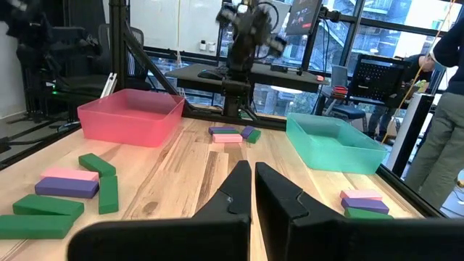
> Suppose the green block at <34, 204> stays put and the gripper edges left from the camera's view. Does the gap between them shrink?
yes
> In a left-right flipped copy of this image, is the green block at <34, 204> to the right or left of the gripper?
right
